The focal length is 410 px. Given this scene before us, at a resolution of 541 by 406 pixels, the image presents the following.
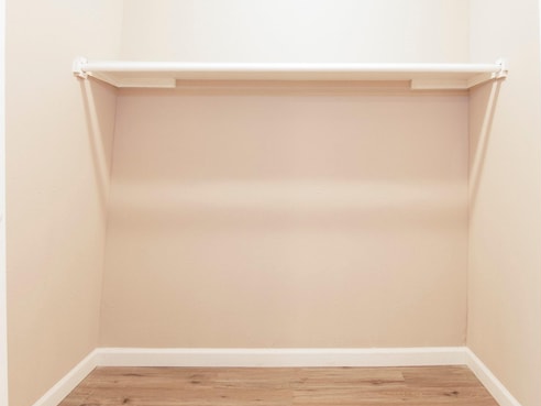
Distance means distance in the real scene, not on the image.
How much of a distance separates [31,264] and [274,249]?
1145 millimetres

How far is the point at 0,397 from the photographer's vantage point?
1.10 meters

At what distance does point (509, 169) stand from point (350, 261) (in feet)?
2.74

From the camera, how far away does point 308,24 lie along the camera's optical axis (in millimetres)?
2202

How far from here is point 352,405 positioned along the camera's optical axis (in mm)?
1793

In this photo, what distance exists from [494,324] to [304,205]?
3.40 ft

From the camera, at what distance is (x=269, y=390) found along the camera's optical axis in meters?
1.91

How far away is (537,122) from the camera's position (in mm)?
1622

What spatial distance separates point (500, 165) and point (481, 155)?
0.66ft

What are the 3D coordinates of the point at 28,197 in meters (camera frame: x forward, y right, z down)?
(1.46, -0.89, -0.02)

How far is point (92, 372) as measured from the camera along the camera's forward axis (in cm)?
201

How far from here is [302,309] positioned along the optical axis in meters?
2.18

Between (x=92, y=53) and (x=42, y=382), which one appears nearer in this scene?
(x=42, y=382)

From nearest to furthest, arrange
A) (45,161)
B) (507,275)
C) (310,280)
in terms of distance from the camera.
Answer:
(45,161)
(507,275)
(310,280)

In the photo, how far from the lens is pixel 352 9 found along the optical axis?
221cm

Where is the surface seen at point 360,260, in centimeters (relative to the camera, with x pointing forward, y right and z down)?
(220, 47, 30)

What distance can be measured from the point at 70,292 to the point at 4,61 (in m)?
1.01

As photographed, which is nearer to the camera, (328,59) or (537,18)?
(537,18)

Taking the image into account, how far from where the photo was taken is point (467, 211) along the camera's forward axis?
2.22 m

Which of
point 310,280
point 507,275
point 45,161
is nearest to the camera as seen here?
point 45,161

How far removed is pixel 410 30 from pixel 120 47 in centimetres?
154

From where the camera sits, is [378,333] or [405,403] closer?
[405,403]

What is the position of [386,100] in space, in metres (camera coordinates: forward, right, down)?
(2.21, 0.61, -0.54)
